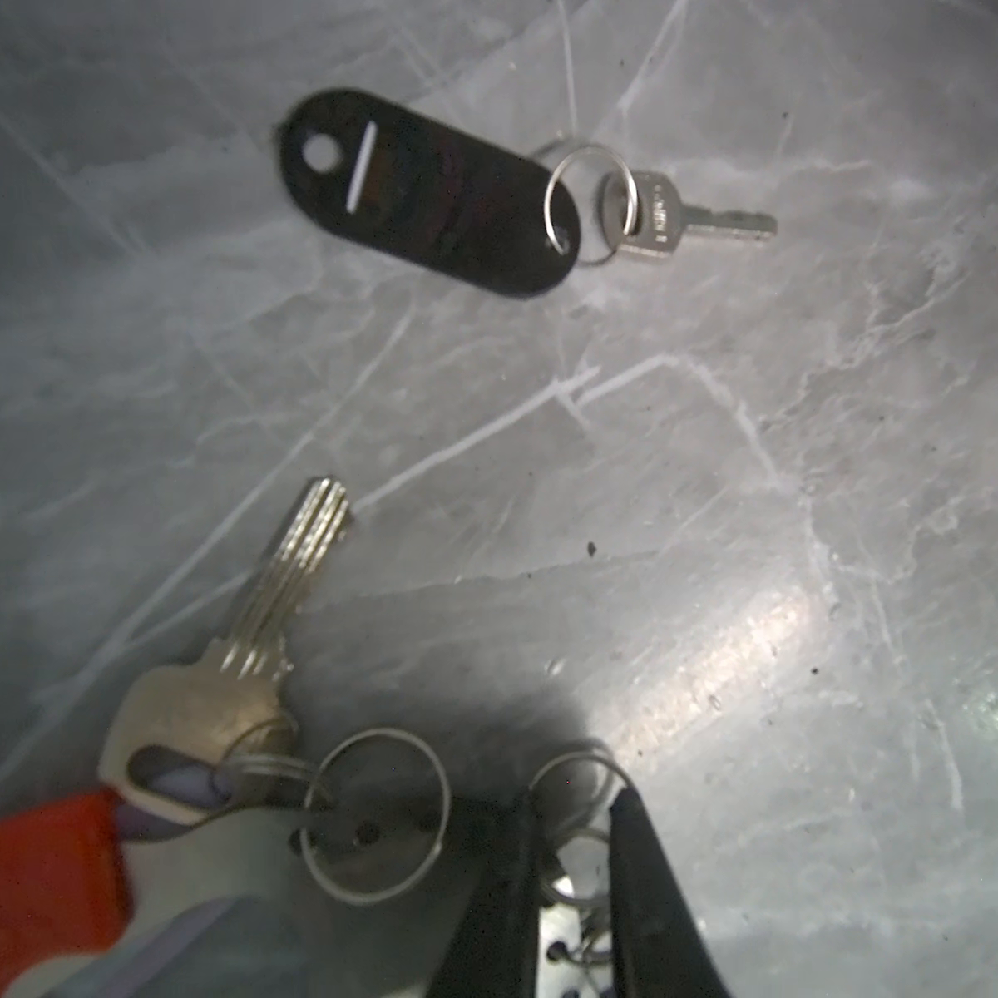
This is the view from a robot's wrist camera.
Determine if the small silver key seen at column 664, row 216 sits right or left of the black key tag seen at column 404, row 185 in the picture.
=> right
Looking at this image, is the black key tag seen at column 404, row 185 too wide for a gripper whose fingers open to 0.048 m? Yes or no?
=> no
